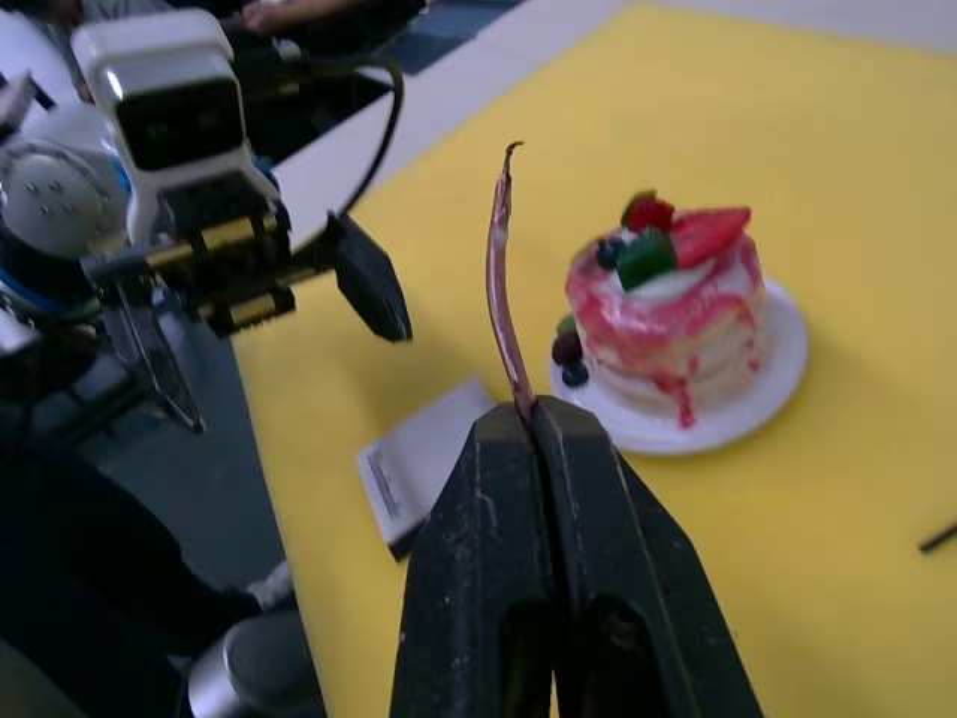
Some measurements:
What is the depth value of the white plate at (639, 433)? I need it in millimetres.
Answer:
around 262 mm
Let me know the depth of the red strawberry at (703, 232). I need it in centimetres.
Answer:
around 22.6 cm
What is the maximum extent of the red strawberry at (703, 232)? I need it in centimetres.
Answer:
around 2.8 cm
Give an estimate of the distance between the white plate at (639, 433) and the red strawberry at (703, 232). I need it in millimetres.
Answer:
around 91 mm
